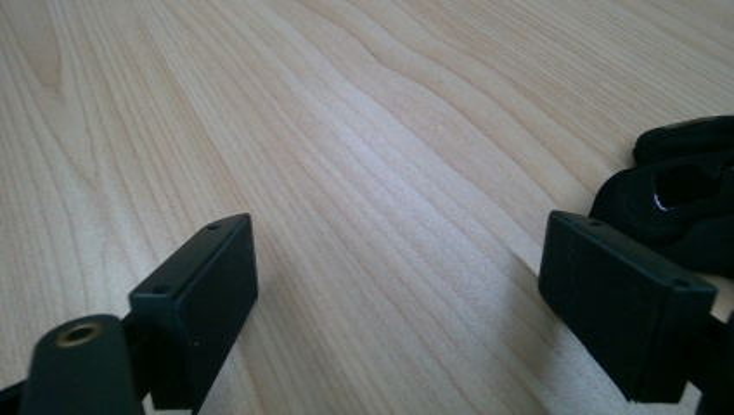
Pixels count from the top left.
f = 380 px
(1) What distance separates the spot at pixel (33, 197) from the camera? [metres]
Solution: 0.115 metres from the camera.
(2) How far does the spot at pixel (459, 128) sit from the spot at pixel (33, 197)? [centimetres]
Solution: About 13.8 centimetres apart.
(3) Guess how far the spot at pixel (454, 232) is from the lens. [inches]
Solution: 4.4 inches.
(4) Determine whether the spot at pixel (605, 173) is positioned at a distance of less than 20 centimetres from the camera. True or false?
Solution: true
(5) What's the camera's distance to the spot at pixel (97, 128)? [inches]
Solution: Maybe 5.1 inches.
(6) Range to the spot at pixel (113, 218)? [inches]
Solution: 4.4 inches.
